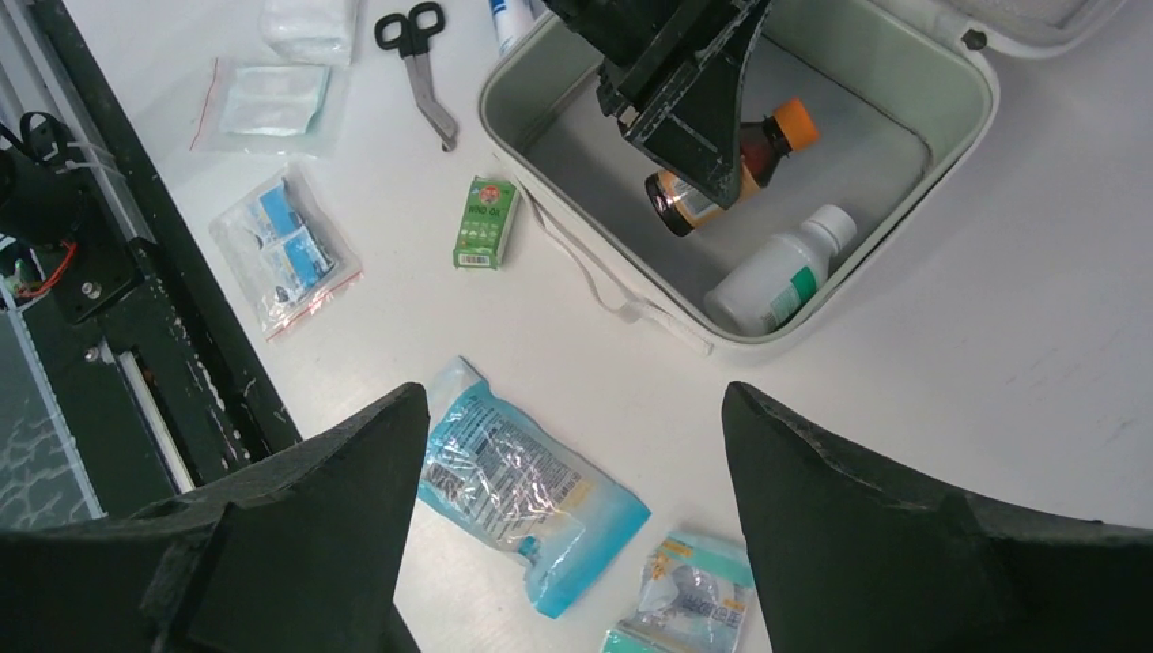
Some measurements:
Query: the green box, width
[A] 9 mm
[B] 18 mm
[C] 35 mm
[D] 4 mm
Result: C
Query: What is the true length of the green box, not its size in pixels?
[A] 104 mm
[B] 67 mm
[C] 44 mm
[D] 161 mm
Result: B
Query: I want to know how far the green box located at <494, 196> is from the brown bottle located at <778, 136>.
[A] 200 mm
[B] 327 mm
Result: A
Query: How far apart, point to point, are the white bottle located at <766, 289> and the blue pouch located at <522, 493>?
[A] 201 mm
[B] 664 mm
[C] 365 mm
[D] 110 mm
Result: A
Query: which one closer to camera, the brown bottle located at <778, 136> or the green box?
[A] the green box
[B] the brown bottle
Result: B
